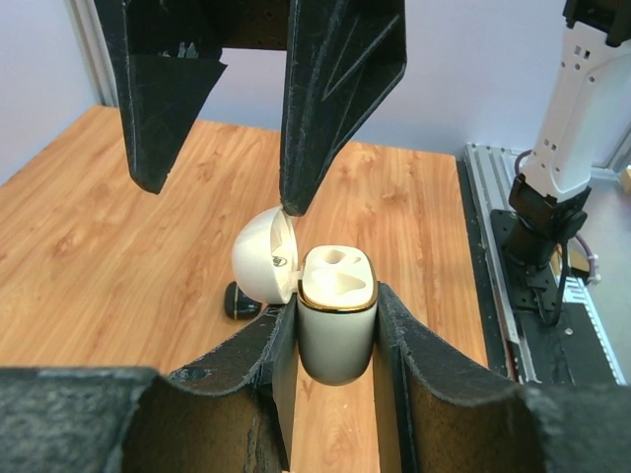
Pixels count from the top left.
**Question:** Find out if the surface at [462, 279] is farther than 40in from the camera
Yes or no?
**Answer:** No.

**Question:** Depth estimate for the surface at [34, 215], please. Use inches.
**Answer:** 24.3in.

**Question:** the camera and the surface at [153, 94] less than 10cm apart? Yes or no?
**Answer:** No.

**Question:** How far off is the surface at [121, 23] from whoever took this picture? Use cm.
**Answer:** 14.2cm.

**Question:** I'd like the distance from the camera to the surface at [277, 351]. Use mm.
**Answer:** 89mm.

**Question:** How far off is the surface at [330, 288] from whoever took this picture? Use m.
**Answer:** 0.111m.

